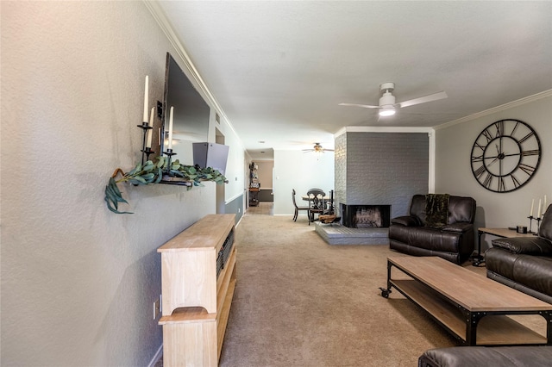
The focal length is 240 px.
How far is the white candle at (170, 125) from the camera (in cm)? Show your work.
Endpoints: (172, 106), (169, 149)
Real size ≈ 27.8 cm
Size in pixels = √((172 - 169)² + (149 - 106)²) = 43 px
Depth = focal length × real size / size in pixels = 240 × 27.8 / 43 = 155.2 cm
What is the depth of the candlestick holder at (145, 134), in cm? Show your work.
Endpoints: (143, 121), (147, 159)
Real size ≈ 21.6 cm
Size in pixels = √((147 - 143)² + (159 - 121)²) = 38 px
Depth = focal length × real size / size in pixels = 240 × 21.6 / 38 = 136.4 cm
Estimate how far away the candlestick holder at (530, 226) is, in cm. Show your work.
Endpoints: (530, 214), (532, 233)
Real size ≈ 25.5 cm
Size in pixels = √((532 - 530)² + (233 - 214)²) = 19 px
Depth = focal length × real size / size in pixels = 240 × 25.5 / 19 = 322.1 cm
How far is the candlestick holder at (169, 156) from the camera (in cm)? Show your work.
Endpoints: (172, 150), (165, 172)
Real size ≈ 14.3 cm
Size in pixels = √((172 - 165)² + (172 - 150)²) = 23 px
Depth = focal length × real size / size in pixels = 240 × 14.3 / 23 = 149.2 cm
